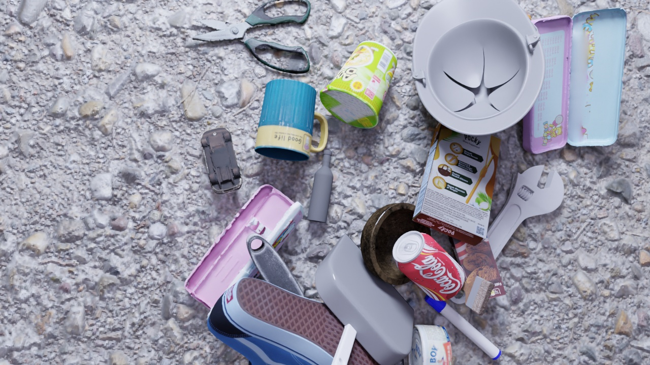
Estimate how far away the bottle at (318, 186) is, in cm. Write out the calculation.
Edge pixels: (328, 149), (316, 221)
Actual size across the view ≈ 11.5 cm
Size in the image = √((328 - 316)² + (221 - 149)²) = 73 px
Focal length ≈ 470 px
Depth = focal length · actual size / size in the image = 470 · 11.5 / 73 = 74.0 cm
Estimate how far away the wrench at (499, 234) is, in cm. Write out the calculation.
Edge pixels: (541, 165), (468, 282)
Actual size across the view ≈ 22.4 cm
Size in the image = √((541 - 468)² + (282 - 165)²) = 138 px
Depth = focal length · actual size / size in the image = 470 · 22.4 / 138 = 76.3 cm
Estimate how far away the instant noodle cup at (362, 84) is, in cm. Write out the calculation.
Edge pixels: (372, 41), (345, 123)
Actual size across the view ≈ 13.4 cm
Size in the image = √((372 - 345)² + (123 - 41)²) = 86 px
Depth = focal length · actual size / size in the image = 470 · 13.4 / 86 = 73.2 cm
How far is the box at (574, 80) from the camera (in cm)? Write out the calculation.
Edge pixels: (583, 11), (573, 146)
Actual size across the view ≈ 21.1 cm
Size in the image = √((583 - 573)² + (146 - 11)²) = 135 px
Depth = focal length · actual size / size in the image = 470 · 21.1 / 135 = 73.5 cm
